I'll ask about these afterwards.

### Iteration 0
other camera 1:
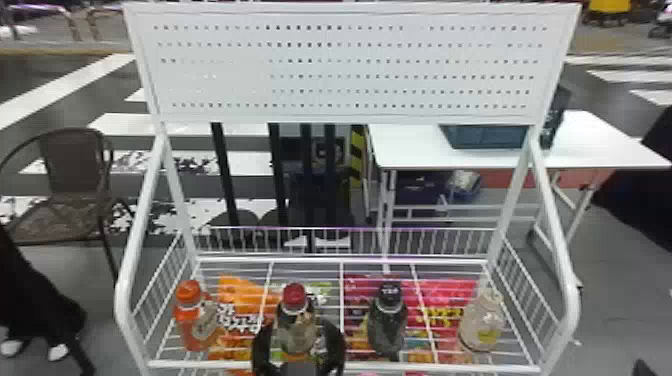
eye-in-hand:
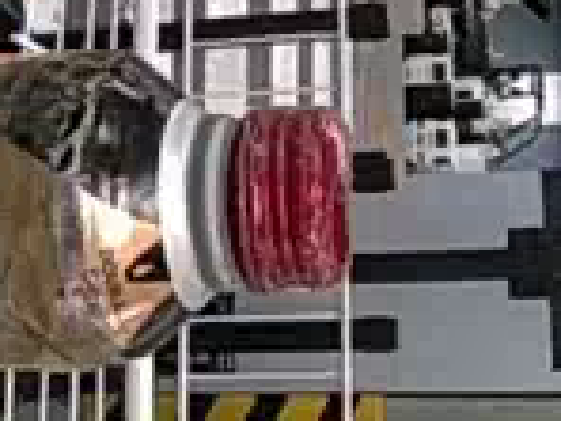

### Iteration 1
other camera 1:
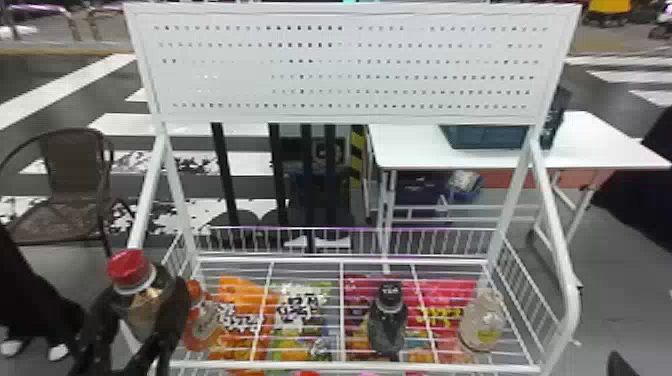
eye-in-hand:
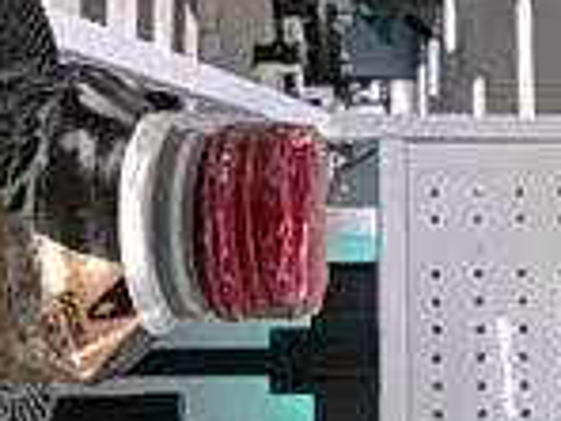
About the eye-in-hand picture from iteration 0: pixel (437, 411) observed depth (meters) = 1.98
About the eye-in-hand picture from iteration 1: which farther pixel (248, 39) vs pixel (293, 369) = pixel (248, 39)
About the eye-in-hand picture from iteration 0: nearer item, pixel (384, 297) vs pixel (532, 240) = pixel (532, 240)
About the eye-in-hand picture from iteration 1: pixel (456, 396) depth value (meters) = 0.46
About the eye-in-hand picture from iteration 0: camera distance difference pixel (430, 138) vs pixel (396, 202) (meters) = 6.75
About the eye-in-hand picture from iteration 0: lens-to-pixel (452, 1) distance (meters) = 9.18
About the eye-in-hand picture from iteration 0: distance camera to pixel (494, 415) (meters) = 1.94
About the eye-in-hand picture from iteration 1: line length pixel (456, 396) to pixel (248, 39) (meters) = 8.10
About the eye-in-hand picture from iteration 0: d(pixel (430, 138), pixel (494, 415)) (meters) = 7.08
